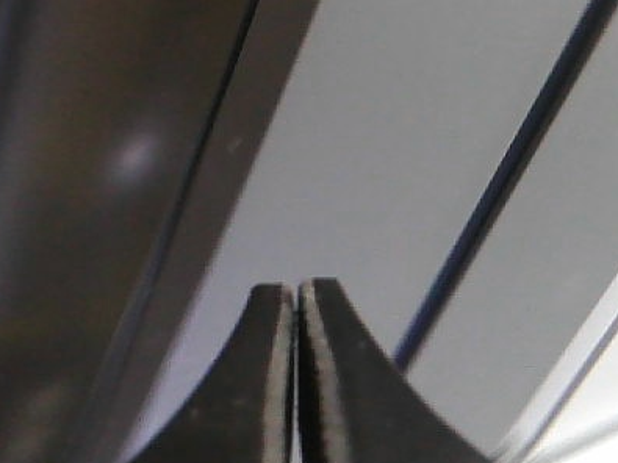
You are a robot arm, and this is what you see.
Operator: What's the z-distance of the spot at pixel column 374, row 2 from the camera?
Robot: The depth of the spot at pixel column 374, row 2 is 23.9 inches.
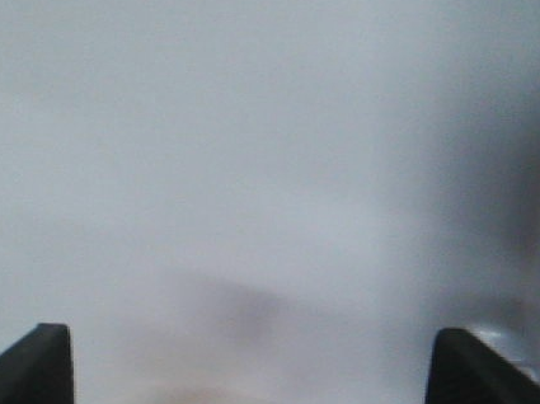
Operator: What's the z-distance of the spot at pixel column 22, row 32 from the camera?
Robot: The depth of the spot at pixel column 22, row 32 is 6.4 inches.
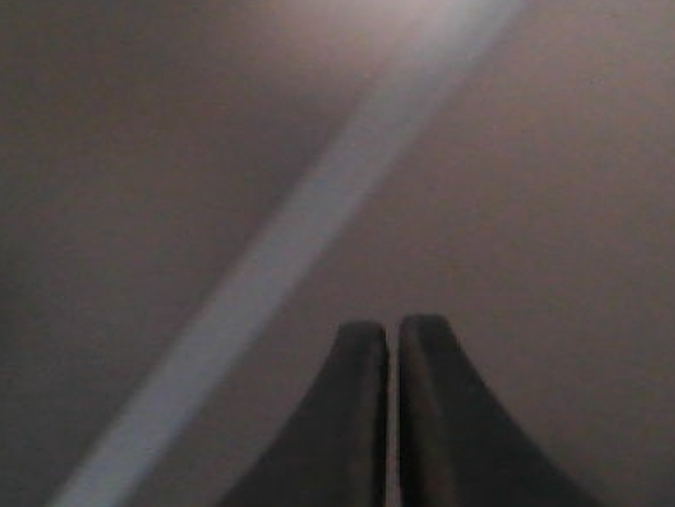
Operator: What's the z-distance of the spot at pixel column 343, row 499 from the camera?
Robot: The depth of the spot at pixel column 343, row 499 is 3.1 inches.
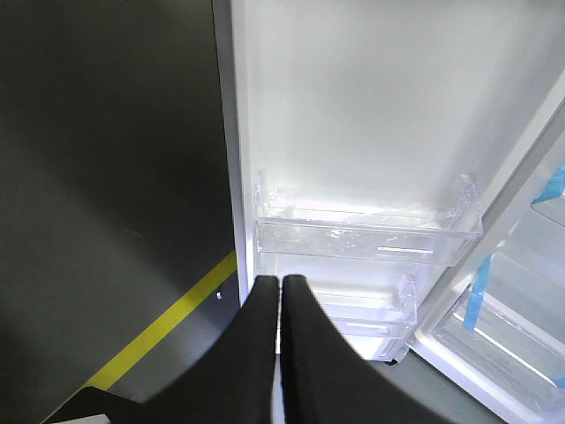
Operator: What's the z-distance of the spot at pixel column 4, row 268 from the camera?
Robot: The depth of the spot at pixel column 4, row 268 is 43.5 inches.
